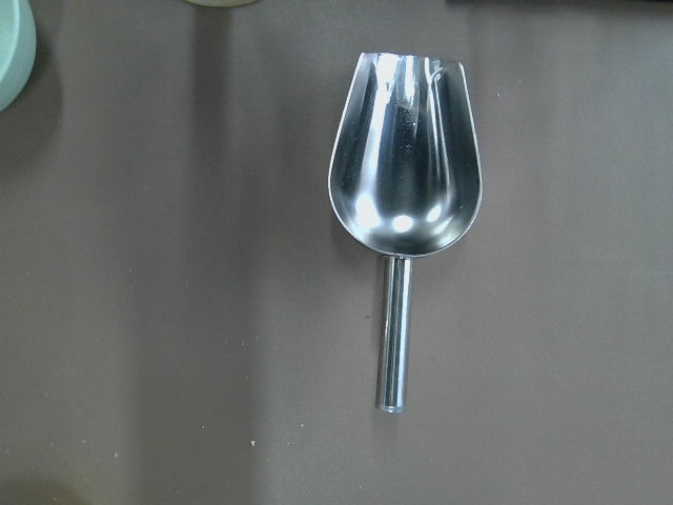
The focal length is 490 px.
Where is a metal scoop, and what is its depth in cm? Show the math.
Location: (405, 174)
Opposite edges: (384, 410), (416, 56)
Apparent size = √((416 − 384)² + (410 − 56)²) = 355 px
Real size ≈ 23.2 cm
Distance = focal length × real size / apparent size = 490 × 23.2 / 355 = 32.0 cm
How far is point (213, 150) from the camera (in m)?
0.341
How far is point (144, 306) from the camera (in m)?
0.342
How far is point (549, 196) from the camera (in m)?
0.345
